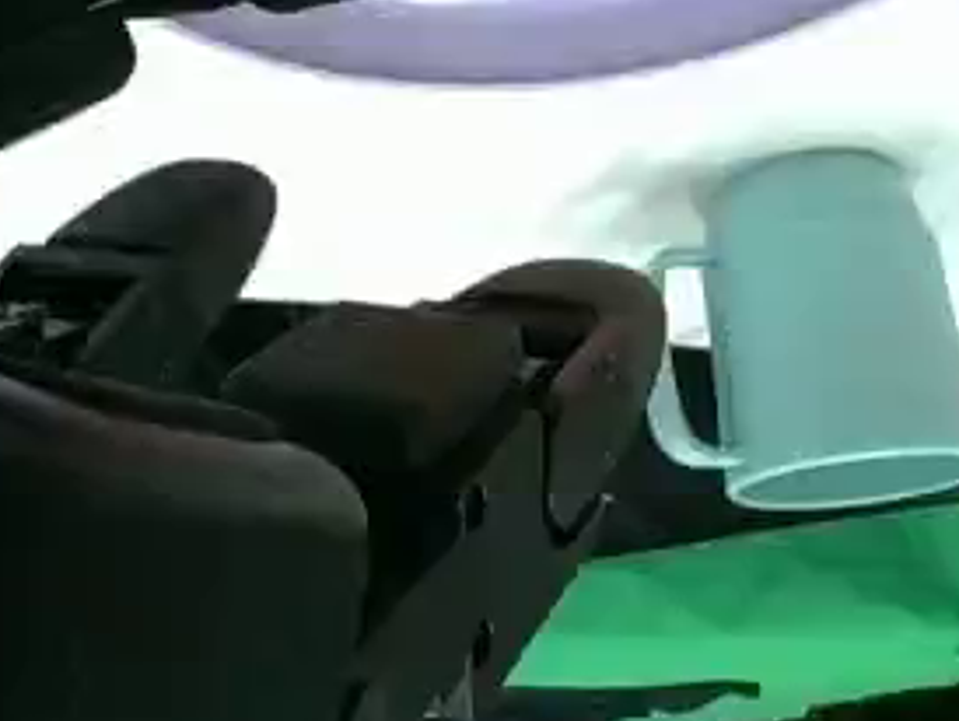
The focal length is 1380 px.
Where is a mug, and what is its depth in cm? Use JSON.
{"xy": [852, 404], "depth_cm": 38.9}
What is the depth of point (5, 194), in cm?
41.7
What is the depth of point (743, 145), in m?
0.412
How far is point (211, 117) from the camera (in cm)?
37.7
